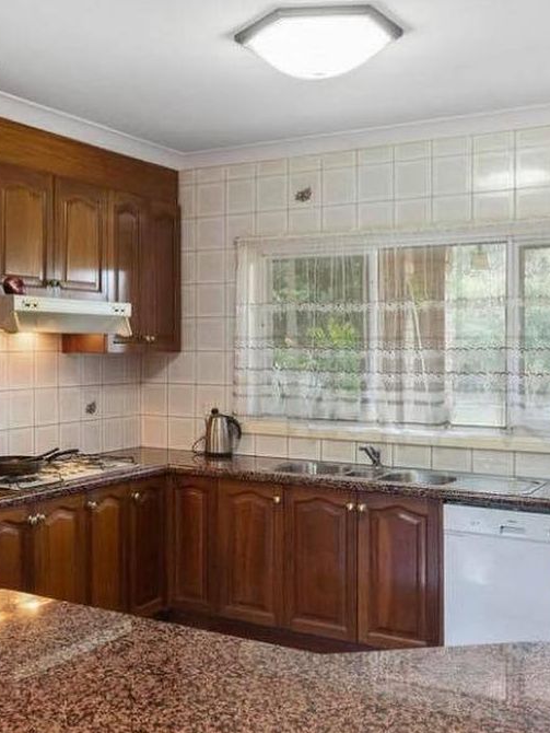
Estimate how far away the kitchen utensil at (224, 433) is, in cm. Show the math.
Opposite edges: (218, 408), (218, 459)
Actual size ≈ 25.1 cm
Size in the image = 459 - 408 = 51 px
Focal length ≈ 980 px
Depth = focal length × actual size / size in the image = 980 × 25.1 / 51 = 482.3 cm
